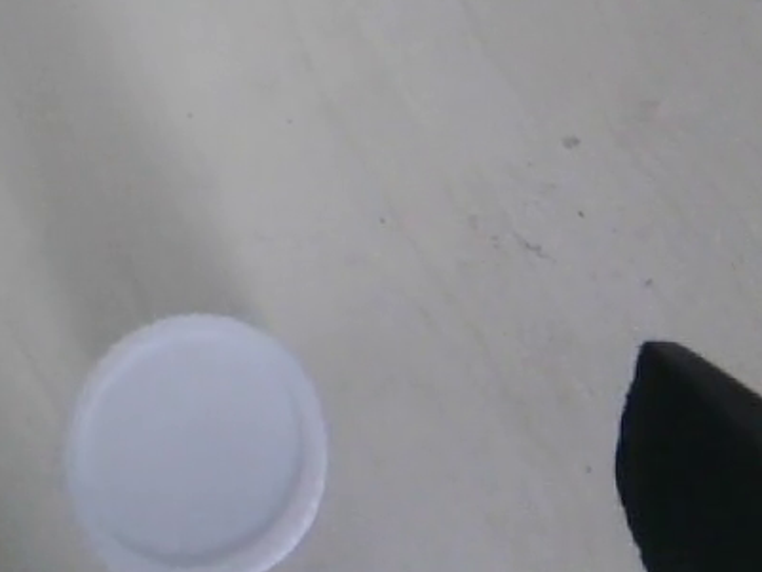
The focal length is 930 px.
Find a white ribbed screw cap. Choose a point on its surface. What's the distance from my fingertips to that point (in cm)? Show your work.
Where the fingertips would meet: pixel (300, 405), depth ≈ 12.0 cm
White ribbed screw cap: pixel (198, 451), depth ≈ 12.5 cm
Ahead = object depth - fingertip depth = 12.5 - 12.0 = 0.5 cm
Right of the fingertips ≈ -1.4 cm
Down from the fingertips ≈ 0.7 cm
Straight-line distance = √(ahead² + right² + down²) = √(0.5² + (-1.4)² + 0.7²) = 1.6 cm
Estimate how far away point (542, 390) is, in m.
0.201
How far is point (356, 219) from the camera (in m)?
0.215
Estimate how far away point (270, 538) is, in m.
0.123
